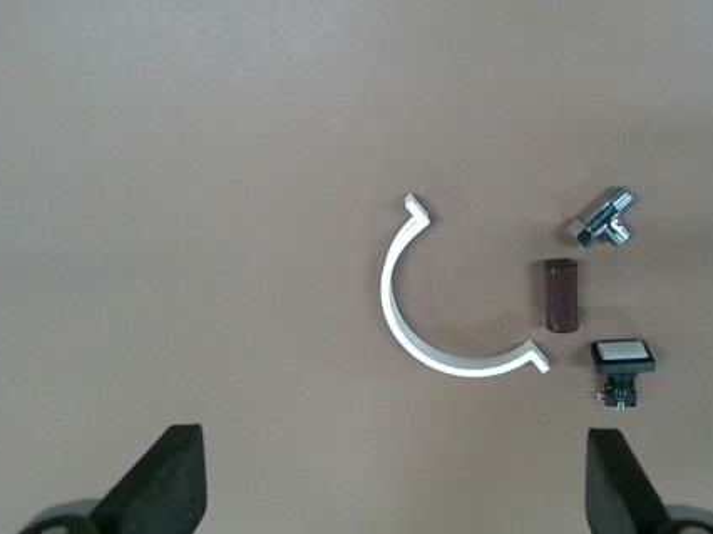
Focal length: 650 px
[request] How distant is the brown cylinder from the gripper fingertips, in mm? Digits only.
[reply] 410
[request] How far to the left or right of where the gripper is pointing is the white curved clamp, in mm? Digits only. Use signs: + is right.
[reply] +37
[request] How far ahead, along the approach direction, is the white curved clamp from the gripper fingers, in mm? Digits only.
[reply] 418
